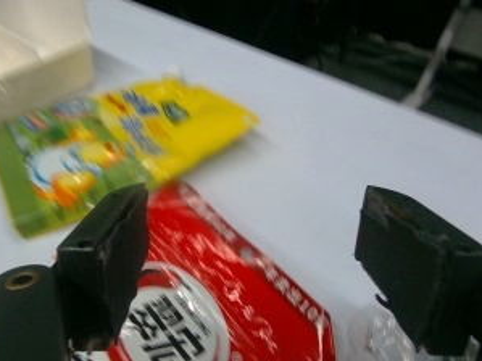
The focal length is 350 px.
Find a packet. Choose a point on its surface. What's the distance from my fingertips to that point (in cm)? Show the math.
Where the fingertips would meet: at (246, 213), depth ≈ 11.2 cm
Packet: at (118, 139), depth ≈ 28.4 cm
Ahead = object depth − fingertip depth = 28.4 − 11.2 = 17.2 cm
Right of the fingertips ≈ -9.0 cm
Down from the fingertips ≈ -5.0 cm
Total distance = √(ahead² + right² + down²) = √(17.2² + (-9.0)² + (-5.0)²) = 20.0 cm
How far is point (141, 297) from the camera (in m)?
0.209
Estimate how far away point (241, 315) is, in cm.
19.7
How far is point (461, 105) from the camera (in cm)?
155.8
